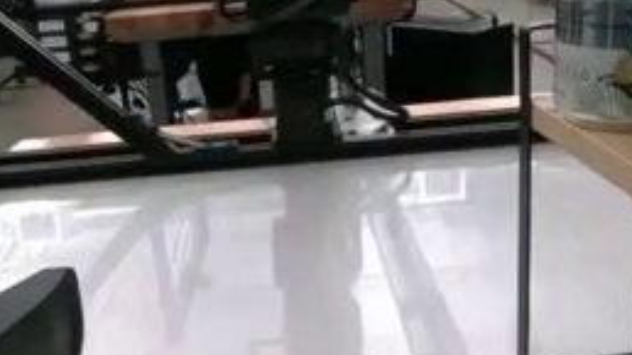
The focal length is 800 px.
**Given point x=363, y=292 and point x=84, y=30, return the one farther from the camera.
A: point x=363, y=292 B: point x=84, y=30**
B

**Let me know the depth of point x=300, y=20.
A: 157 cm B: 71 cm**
B

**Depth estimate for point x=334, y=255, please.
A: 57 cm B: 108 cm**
A

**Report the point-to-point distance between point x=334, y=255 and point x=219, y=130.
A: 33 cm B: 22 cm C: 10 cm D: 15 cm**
A

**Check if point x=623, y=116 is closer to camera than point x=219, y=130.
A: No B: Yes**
B

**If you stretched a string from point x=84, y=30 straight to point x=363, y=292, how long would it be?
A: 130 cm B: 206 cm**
B

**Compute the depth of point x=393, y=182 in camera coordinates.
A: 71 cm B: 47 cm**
A

